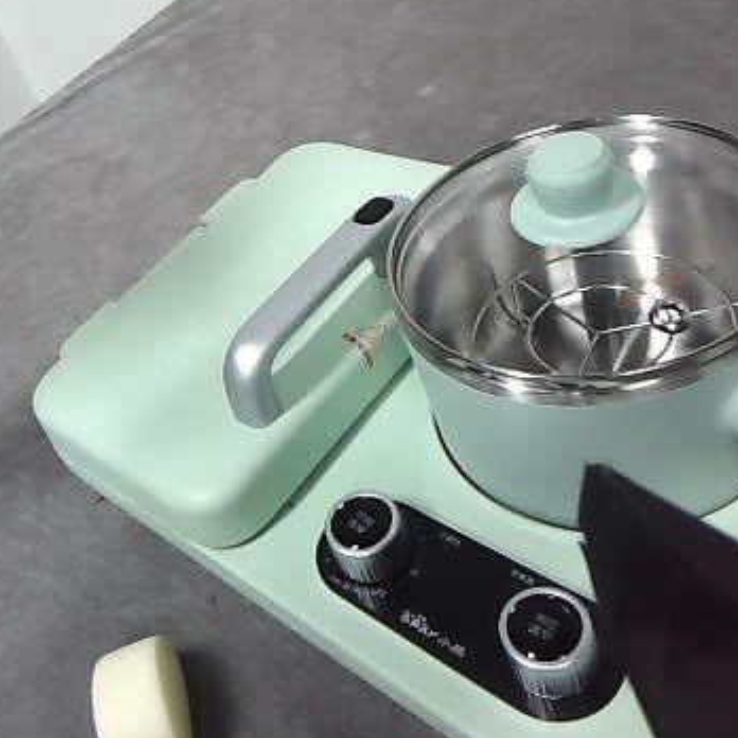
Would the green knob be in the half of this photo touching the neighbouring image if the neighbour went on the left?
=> no
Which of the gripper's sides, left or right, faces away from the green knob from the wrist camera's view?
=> left
